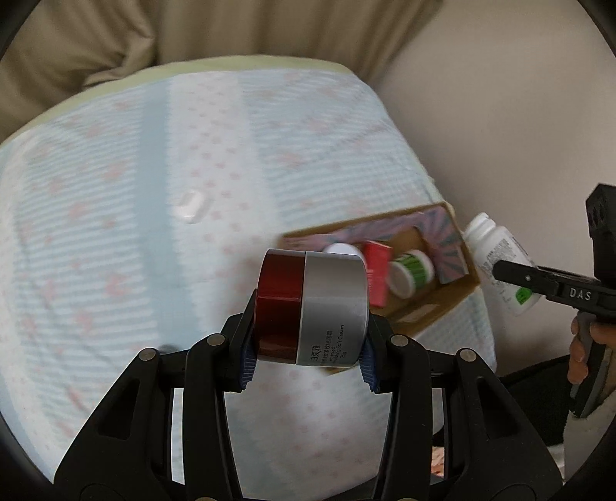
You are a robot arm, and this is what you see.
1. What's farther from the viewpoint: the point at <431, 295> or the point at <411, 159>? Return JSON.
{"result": "point at <411, 159>"}
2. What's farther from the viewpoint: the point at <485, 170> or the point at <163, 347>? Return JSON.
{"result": "point at <485, 170>"}
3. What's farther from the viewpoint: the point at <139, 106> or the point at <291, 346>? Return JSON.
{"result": "point at <139, 106>"}
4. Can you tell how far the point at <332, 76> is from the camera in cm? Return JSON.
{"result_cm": 57.8}
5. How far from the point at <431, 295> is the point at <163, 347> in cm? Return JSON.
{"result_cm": 44.8}
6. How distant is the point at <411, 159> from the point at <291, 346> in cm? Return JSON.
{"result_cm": 56.6}
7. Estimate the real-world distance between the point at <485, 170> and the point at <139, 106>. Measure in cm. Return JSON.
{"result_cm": 90.3}
